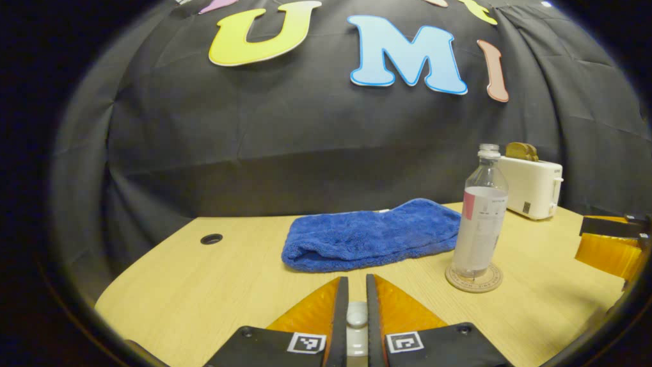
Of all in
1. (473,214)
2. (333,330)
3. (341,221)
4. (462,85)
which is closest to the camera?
(333,330)

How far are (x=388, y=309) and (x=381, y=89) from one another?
57.1cm

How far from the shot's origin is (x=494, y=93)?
483mm

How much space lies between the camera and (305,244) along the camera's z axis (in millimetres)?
317

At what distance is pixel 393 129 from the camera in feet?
1.725

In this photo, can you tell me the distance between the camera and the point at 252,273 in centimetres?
30.2

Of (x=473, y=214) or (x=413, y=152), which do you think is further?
(x=413, y=152)

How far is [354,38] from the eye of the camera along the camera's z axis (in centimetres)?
46.7

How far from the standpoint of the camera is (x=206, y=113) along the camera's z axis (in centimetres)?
48.6

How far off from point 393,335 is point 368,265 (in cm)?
25.9

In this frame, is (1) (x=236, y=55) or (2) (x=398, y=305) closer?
(2) (x=398, y=305)

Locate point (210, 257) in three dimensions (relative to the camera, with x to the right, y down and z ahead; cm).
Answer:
(-24.4, 16.5, 34.7)

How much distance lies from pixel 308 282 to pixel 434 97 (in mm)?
624

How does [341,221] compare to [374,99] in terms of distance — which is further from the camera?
[374,99]

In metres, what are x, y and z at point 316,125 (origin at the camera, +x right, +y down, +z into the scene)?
(-0.028, -0.171, 0.519)

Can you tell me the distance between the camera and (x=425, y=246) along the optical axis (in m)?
0.311

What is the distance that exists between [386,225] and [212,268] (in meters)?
0.354

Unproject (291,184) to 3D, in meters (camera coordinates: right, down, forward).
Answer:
(-0.095, 0.001, 0.554)

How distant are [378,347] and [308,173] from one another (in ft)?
1.665

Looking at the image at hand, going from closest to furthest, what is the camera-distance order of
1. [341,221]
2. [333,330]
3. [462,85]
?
1. [333,330]
2. [341,221]
3. [462,85]

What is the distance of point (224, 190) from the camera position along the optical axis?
55.1 centimetres

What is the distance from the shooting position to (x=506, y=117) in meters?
0.503

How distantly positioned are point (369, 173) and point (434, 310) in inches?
16.90
